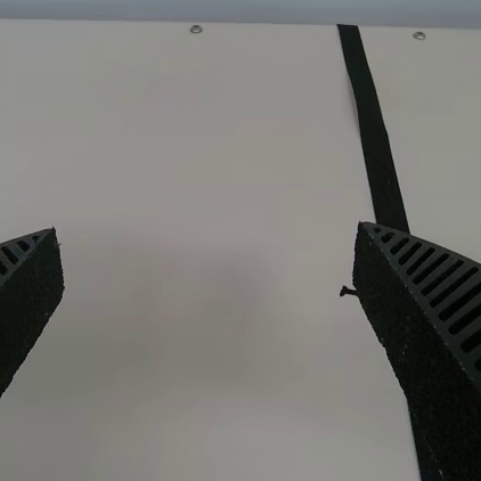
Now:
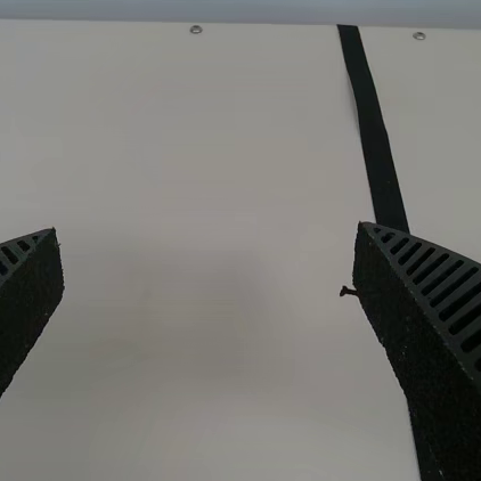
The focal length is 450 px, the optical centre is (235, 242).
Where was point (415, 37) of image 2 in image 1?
[415, 36]
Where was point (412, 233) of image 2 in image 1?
[411, 233]
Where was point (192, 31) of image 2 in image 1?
[192, 31]
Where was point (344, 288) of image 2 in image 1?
[344, 289]
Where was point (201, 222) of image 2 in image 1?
[201, 223]
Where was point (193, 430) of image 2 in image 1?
[193, 431]
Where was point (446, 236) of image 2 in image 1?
[447, 236]
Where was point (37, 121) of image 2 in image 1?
[36, 121]
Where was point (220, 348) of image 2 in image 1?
[220, 349]
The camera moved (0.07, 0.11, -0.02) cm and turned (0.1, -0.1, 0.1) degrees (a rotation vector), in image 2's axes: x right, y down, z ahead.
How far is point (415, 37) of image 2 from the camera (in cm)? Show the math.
Match in image 1: (415, 36)
Lens distortion: small
With the camera's turn undone = (415, 36) rotated by (-0.1, 0.1, -0.1) degrees = (415, 36)
Parallax in y = 36 - 37 = -1 px, too small to triangulate
Estimated depth ≈ 50.0 cm
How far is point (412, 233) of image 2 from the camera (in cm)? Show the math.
Match in image 1: (411, 233)
Lens distortion: small
With the camera's turn undone = (411, 233) rotated by (-0.1, 0.1, -0.1) degrees = (412, 233)
Parallax in x = 412 - 412 = 0 px, too small to triangulate
Estimated depth ≈ 33.2 cm
